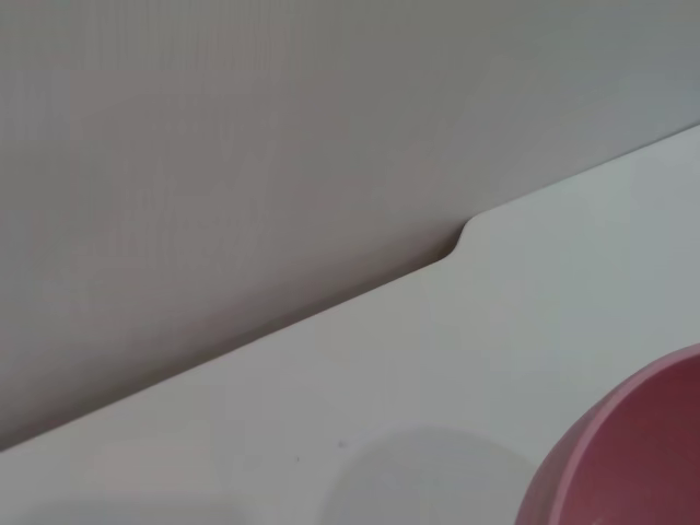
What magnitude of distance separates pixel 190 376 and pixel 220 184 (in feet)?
0.36

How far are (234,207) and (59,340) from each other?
107 millimetres

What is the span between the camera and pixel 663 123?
23.18 inches

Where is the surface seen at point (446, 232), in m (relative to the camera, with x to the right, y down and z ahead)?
(0.076, -0.024, 0.488)

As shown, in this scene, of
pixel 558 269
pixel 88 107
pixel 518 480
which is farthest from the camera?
pixel 558 269

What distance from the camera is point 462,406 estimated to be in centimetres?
37.2

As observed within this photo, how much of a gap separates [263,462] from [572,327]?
0.22m

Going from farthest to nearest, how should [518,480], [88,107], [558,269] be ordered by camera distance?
[558,269]
[518,480]
[88,107]

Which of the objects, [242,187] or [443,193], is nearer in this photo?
[242,187]

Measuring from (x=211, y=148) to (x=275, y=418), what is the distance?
14.3cm

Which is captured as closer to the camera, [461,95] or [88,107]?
[88,107]

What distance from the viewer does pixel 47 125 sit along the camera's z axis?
250mm

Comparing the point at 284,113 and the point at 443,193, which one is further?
the point at 443,193

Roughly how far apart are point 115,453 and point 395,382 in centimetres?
15.1

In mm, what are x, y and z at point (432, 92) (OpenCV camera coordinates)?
(50, -96, 370)

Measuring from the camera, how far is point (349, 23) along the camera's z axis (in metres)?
0.30

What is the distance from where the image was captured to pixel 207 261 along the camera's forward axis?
35.4cm

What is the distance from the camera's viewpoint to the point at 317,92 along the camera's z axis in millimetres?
318

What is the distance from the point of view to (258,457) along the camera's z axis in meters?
0.33

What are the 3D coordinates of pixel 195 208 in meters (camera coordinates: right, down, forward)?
(-0.071, -0.028, 0.322)

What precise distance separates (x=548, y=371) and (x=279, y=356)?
161 millimetres

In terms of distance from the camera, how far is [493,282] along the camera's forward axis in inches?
17.62

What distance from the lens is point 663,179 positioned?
569 millimetres
